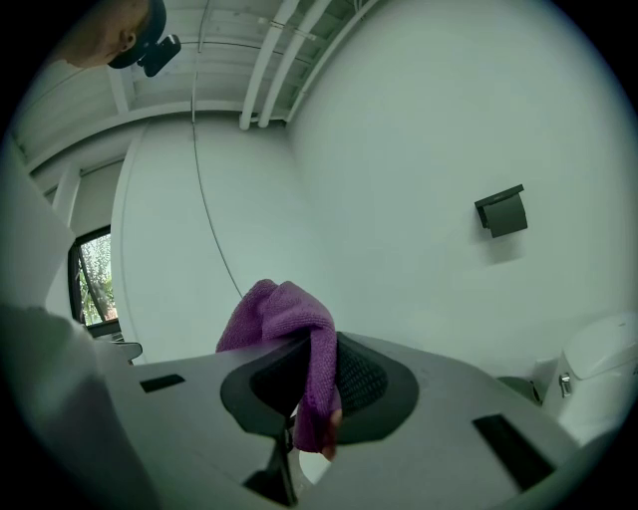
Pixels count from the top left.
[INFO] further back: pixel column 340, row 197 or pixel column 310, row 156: pixel column 310, row 156
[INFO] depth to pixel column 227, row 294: 83 centimetres
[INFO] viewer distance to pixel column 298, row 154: 130 centimetres
